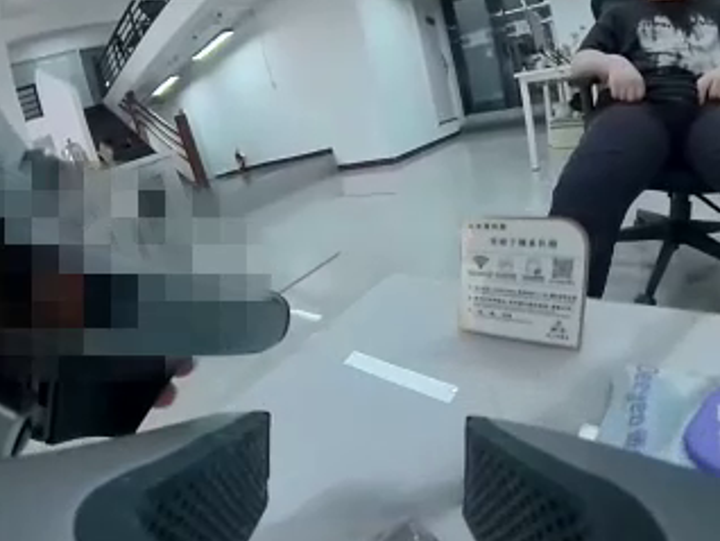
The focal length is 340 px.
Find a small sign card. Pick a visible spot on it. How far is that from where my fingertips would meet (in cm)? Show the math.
Where the fingertips would meet: at (343, 416), depth ≈ 10.7 cm
Small sign card: at (524, 265), depth ≈ 29.0 cm
Ahead = object depth − fingertip depth = 29.0 − 10.7 = 18.3 cm
Right of the fingertips ≈ 15.0 cm
Down from the fingertips ≈ -4.4 cm
Distance = √(ahead² + right² + down²) = √(18.3² + 15.0² + (-4.4)²) = 24.1 cm
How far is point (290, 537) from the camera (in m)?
0.186
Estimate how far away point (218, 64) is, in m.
5.128
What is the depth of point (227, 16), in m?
4.365
